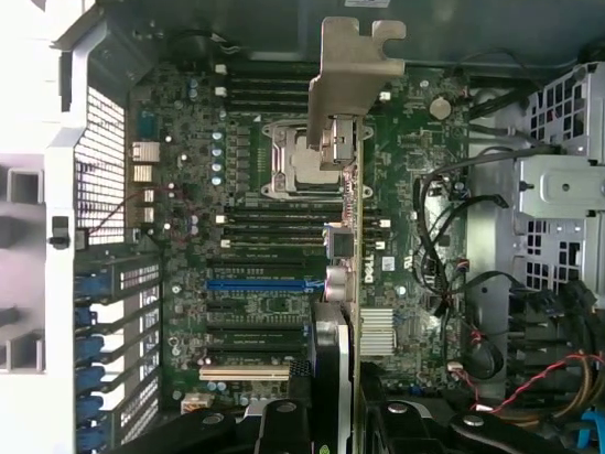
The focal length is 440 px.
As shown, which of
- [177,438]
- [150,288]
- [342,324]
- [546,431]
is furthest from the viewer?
[150,288]

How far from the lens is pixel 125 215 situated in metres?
0.369

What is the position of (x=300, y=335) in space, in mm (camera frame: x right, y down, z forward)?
(-2, 102, 403)

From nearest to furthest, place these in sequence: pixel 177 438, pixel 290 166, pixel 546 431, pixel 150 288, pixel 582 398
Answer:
1. pixel 177 438
2. pixel 546 431
3. pixel 582 398
4. pixel 150 288
5. pixel 290 166

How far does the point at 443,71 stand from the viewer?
1.329 feet

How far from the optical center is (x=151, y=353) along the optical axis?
0.379 meters

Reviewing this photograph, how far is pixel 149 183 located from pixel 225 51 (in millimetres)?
135

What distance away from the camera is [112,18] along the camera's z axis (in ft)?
0.919

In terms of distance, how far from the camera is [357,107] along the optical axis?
137mm

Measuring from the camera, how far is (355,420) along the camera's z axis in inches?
5.06

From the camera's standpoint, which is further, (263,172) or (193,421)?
(263,172)

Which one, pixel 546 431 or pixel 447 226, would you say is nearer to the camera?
pixel 546 431

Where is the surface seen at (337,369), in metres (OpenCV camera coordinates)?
(0.011, 0.043, 0.130)

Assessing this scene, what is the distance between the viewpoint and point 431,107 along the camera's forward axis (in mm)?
403

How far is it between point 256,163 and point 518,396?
0.973 feet

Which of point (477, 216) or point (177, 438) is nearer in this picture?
point (177, 438)

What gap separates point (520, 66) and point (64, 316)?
0.415 meters

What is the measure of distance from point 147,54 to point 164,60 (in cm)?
6.1

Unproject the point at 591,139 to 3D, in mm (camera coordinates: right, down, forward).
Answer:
(223, -68, 328)

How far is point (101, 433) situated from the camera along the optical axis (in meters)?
0.289

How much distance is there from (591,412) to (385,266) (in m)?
0.192

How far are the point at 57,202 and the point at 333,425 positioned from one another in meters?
0.212

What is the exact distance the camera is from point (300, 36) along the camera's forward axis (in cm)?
35.9
